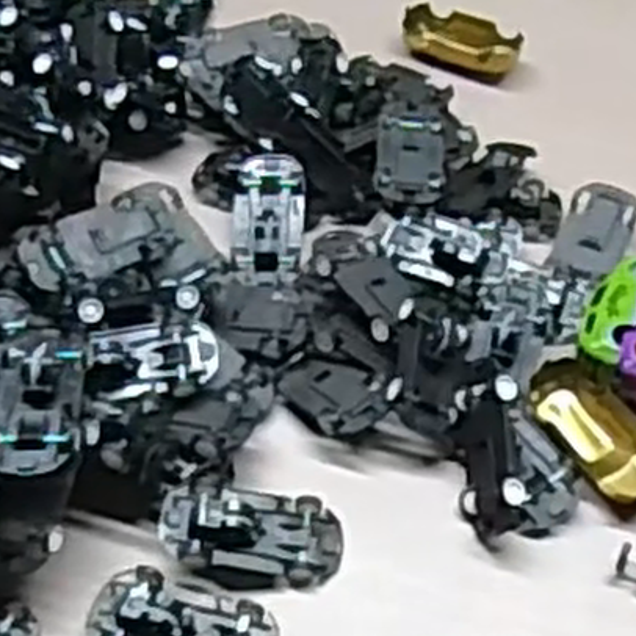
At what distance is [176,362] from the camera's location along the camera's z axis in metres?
0.480

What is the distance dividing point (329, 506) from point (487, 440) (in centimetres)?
6.6

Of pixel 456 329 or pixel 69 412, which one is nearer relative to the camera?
pixel 69 412

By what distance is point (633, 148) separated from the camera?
0.587m

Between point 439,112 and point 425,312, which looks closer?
point 425,312

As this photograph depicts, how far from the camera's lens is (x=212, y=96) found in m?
0.605

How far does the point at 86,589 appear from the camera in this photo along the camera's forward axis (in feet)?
1.484

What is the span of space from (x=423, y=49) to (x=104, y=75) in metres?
0.164

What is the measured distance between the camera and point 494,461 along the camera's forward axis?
0.453m

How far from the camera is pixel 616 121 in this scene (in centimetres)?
60.3

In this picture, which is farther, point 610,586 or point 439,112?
point 439,112

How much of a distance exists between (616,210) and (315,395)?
16.8cm

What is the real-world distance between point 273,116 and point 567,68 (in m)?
0.168

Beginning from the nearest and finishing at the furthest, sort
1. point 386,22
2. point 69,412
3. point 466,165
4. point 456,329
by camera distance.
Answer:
point 69,412, point 456,329, point 466,165, point 386,22

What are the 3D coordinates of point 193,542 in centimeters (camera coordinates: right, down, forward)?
(-4.4, 8.0, 44.9)

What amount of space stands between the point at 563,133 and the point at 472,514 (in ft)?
0.728

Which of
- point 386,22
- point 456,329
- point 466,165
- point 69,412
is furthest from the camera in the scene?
point 386,22

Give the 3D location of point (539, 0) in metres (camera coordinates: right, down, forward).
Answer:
(0.124, -0.178, 0.671)

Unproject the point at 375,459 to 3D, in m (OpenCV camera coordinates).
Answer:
(0.023, 0.056, 0.490)

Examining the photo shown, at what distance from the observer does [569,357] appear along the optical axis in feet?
1.645

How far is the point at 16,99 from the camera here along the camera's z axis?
0.546m

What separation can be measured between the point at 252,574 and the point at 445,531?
7.3cm

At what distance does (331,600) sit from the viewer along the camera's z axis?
449mm
